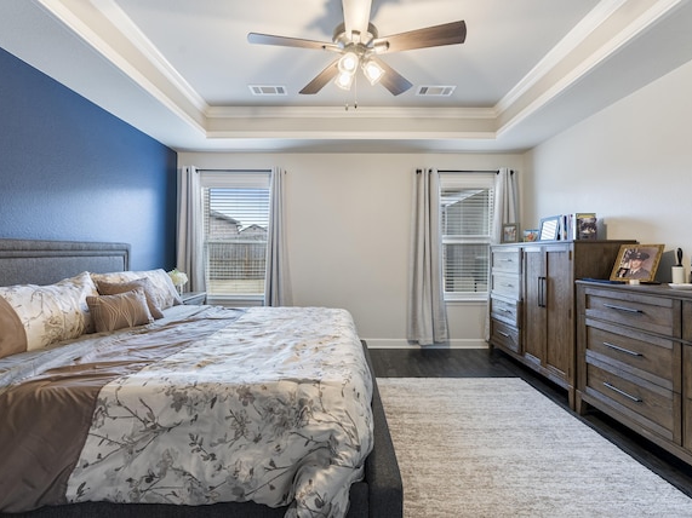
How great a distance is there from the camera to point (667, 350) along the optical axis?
1909 mm

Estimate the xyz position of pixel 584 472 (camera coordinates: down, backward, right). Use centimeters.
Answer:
(115, -183, 128)

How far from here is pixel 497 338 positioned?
3.92 metres

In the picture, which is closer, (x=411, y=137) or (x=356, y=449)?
(x=356, y=449)

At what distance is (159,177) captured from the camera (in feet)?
12.7

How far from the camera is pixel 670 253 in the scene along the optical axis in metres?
2.42

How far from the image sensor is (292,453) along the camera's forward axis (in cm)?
113

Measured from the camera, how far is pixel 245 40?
102 inches

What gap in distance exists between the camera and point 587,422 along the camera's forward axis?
7.83 ft

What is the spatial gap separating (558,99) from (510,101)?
0.67 meters

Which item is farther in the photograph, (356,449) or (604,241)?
(604,241)

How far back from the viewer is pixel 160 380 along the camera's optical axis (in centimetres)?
124

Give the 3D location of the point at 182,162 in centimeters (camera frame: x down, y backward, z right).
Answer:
(-123, -429, -209)

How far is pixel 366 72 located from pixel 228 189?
8.88 feet

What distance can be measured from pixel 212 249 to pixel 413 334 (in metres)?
2.80

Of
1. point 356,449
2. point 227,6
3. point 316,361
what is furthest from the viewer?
point 227,6

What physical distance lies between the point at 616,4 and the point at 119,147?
13.1ft

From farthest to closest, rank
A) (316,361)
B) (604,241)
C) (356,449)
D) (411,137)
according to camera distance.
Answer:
(411,137), (604,241), (316,361), (356,449)

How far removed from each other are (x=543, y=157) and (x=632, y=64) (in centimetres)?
163

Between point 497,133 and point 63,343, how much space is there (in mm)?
4179

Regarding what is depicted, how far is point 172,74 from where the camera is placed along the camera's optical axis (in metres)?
3.01

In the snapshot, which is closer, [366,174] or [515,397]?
[515,397]

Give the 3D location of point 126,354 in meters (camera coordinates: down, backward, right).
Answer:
(0.46, -1.61, -1.06)
